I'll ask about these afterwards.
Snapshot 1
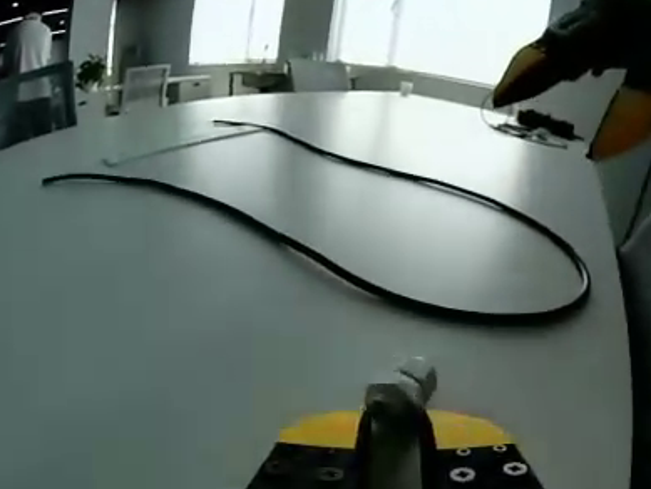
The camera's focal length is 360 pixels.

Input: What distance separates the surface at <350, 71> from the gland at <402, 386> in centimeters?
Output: Approx. 307.7 cm
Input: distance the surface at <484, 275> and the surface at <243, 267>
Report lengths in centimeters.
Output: Approx. 16.0 cm
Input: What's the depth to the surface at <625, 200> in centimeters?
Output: Approx. 173.0 cm
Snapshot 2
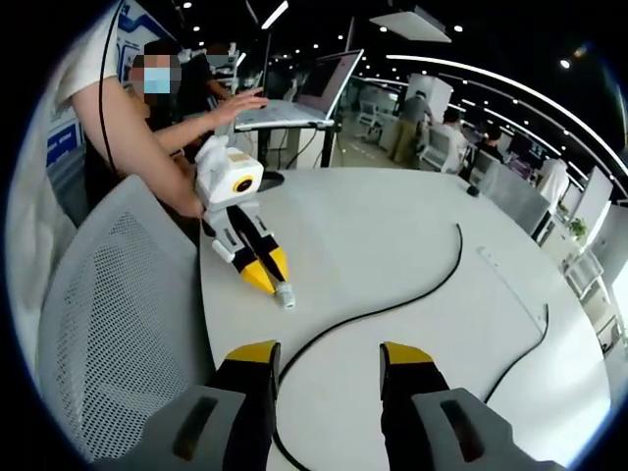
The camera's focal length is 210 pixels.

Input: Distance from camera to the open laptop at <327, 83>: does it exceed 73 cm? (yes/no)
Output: No
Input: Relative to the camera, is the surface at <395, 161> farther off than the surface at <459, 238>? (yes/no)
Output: Yes
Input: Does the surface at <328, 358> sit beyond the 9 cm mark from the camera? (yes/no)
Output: Yes
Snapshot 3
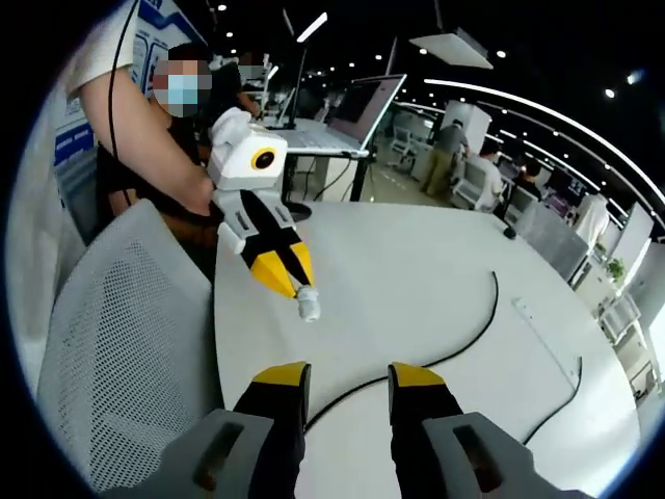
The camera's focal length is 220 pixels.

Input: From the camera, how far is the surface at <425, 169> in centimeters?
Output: Approx. 315.1 cm
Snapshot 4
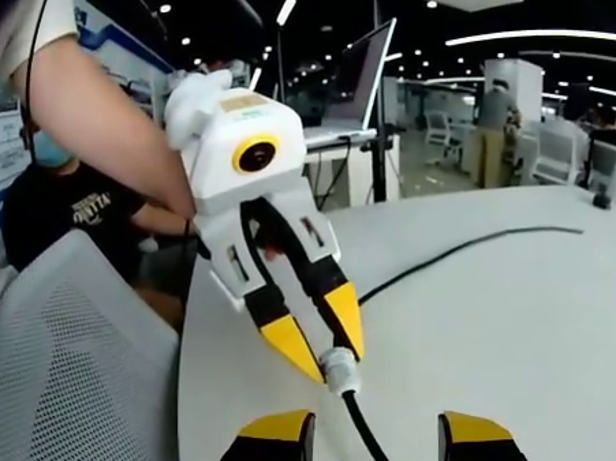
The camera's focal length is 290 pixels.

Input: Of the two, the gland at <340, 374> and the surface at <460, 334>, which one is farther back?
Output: The surface at <460, 334>
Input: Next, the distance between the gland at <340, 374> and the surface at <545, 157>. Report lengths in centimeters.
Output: Approx. 294.9 cm
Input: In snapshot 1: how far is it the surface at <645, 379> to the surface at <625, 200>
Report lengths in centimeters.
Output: Approx. 241.6 cm
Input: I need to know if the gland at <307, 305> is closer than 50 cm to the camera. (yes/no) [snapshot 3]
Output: Yes
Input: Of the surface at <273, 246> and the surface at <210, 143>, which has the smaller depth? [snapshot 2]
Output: The surface at <210, 143>
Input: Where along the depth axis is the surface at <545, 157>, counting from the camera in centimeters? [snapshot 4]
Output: Approx. 198.2 cm
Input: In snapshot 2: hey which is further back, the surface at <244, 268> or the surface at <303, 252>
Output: The surface at <303, 252>
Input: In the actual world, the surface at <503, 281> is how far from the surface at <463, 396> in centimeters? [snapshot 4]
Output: Approx. 18.6 cm
